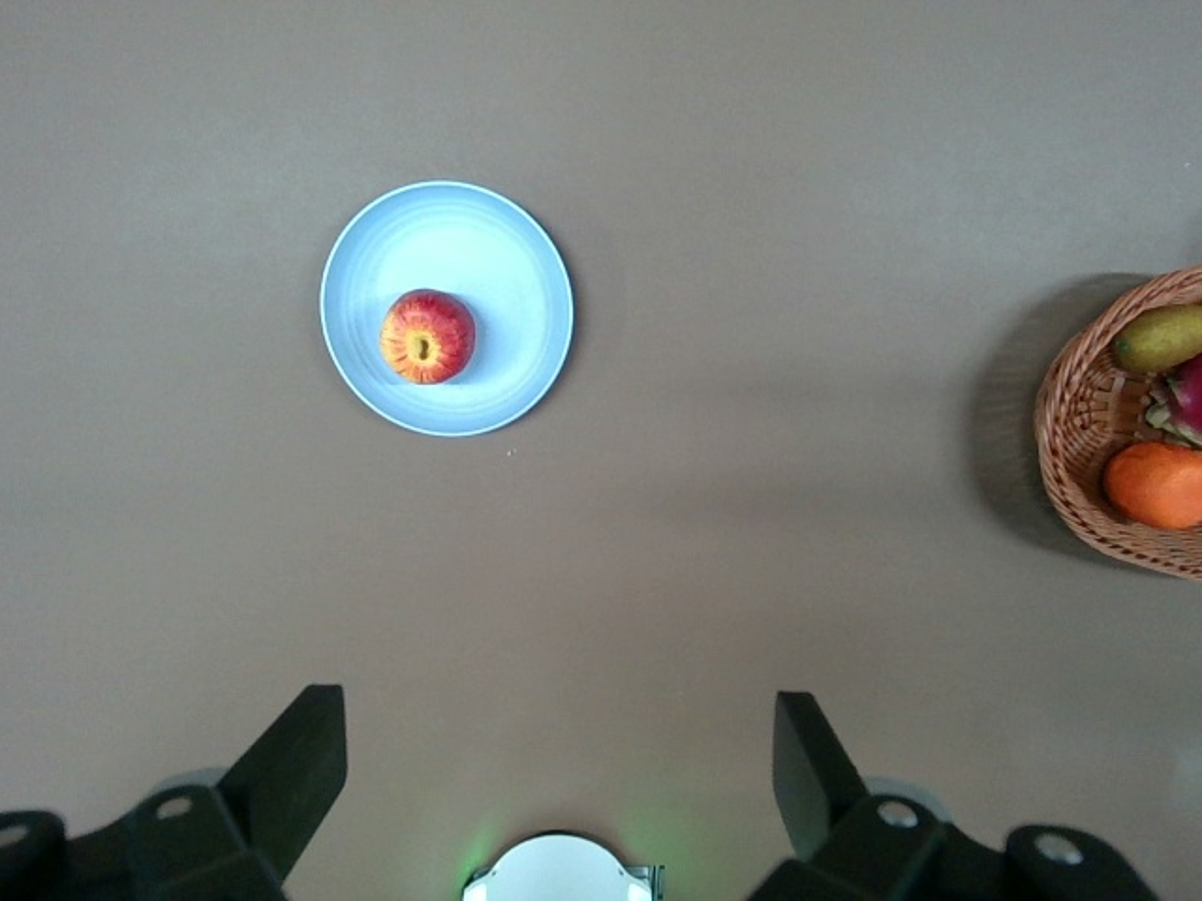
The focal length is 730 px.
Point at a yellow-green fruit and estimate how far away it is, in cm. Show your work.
Pixel: (1157, 338)
Edge pixels: (1157, 308), (1157, 372)
Span in the image = 372 - 308 = 64 px
Physical span ≈ 5.0 cm
Depth = focal length * physical span / span in the image = 730 * 5.0 / 64 = 57.0 cm
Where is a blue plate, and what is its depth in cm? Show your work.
Pixel: (457, 239)
Edge pixels: (446, 183), (446, 434)
Span in the image = 434 - 183 = 251 px
Physical span ≈ 19.7 cm
Depth = focal length * physical span / span in the image = 730 * 19.7 / 251 = 57.3 cm
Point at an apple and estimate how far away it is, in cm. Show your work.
Pixel: (427, 336)
Edge pixels: (380, 336), (474, 336)
Span in the image = 474 - 380 = 94 px
Physical span ≈ 6.8 cm
Depth = focal length * physical span / span in the image = 730 * 6.8 / 94 = 52.8 cm
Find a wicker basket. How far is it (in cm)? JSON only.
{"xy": [1092, 402], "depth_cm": 61.5}
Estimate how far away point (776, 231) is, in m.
0.591
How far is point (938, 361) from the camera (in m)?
0.621
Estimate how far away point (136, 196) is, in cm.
56.7
